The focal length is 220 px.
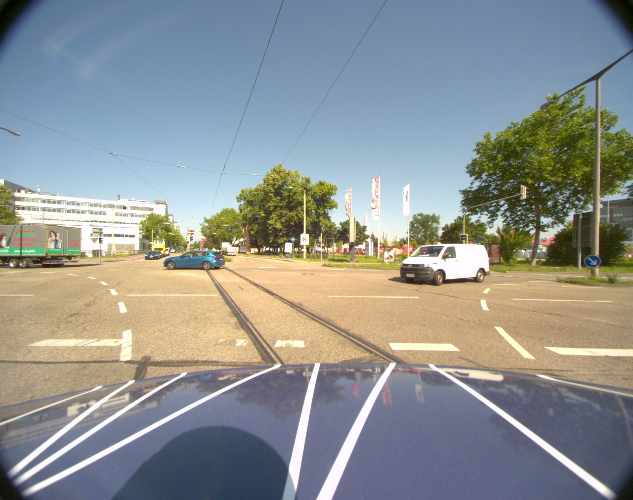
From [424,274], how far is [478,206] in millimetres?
15261

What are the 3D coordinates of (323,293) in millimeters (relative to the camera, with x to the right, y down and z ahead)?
(223, 1662, 8943)

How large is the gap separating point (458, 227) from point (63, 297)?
40.1 m

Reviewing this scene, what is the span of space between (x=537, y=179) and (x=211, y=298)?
895 inches

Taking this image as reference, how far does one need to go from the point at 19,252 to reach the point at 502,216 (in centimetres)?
4348

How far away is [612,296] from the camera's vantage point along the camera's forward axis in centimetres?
909

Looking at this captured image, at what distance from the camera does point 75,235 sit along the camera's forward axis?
2025 centimetres

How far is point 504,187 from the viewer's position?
68.6 feet

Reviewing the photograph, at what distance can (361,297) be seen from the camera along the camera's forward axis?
27.6ft

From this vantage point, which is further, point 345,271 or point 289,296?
point 345,271

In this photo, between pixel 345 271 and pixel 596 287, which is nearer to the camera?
pixel 596 287

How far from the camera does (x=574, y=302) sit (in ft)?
26.3

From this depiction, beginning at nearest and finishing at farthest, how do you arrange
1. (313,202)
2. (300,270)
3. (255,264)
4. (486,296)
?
(486,296) → (300,270) → (255,264) → (313,202)

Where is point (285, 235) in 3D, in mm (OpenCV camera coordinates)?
(-7939, -4208, 53891)

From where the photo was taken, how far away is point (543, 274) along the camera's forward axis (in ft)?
56.9

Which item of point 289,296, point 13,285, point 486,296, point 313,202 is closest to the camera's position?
point 289,296

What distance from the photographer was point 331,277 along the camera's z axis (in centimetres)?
1412

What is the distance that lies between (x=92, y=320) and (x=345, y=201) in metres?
34.4

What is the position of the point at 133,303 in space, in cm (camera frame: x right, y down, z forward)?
(-570, 158, 687)

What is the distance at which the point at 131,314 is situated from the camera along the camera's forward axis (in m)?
5.72

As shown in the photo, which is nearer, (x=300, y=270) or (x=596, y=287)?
(x=596, y=287)

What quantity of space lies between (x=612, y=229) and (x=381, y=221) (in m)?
25.2

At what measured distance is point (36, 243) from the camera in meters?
18.5
